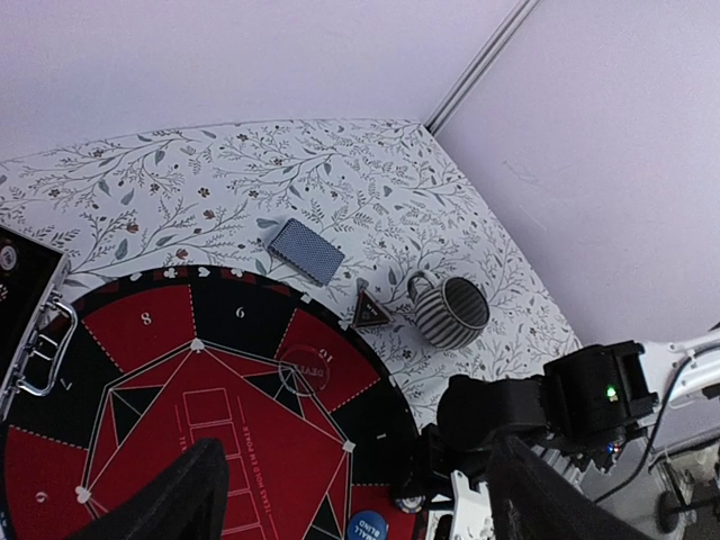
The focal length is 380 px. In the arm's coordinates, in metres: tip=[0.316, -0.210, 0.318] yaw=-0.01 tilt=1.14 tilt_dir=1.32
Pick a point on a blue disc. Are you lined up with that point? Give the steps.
Blue disc: at (368, 525)
Spot straight below the gripper: (213, 487)
Gap right in the image ≈ 0.168 m
Gap up in the image ≈ -0.031 m
Image right, in the arm's axes = (cos(yaw), sin(yaw)) = (cos(-0.01), sin(-0.01)) = (1.000, -0.010)
Image up, in the arm's axes = (-sin(yaw), cos(yaw)) = (0.010, 1.000)
Move = gap right × image right + gap up × image up = 0.168 × (1.000, -0.010) + (-0.031) × (0.010, 1.000) = (0.168, -0.033) m
Target = tip + move = (0.316, -0.210) + (0.168, -0.033) = (0.484, -0.243) m
Distance to move = √(0.168² + (-0.033)²) = 0.171 m
Lined up (within 0.02 m)? 0.171 ≥ 0.02, so no
